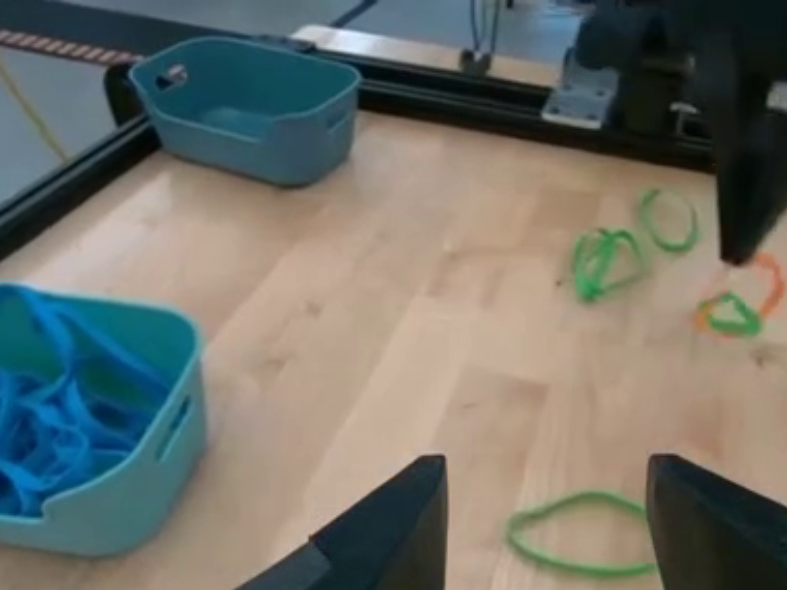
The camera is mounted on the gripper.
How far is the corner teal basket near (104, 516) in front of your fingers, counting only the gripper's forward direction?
12.3 cm
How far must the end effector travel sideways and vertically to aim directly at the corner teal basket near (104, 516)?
left 15.5 cm, down 8.0 cm
